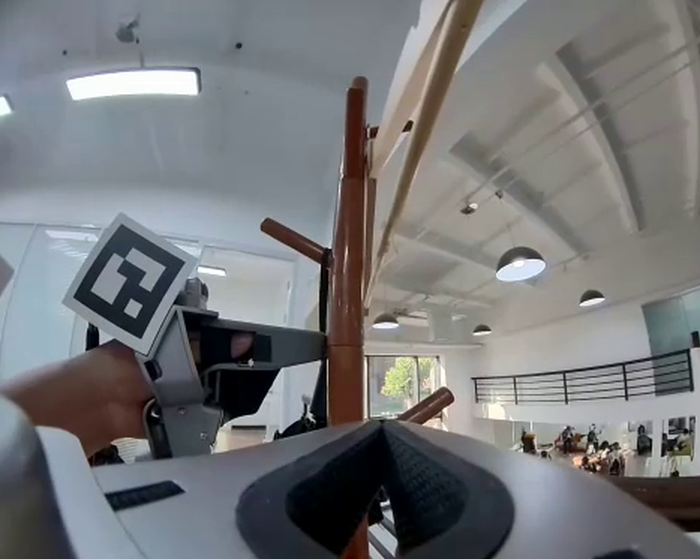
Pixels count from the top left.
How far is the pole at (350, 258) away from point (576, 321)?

5.93 meters

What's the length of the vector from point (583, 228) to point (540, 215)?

1.22 meters

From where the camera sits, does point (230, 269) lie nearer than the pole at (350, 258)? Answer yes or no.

no

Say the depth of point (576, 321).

3.43 meters

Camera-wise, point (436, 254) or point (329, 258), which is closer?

point (329, 258)

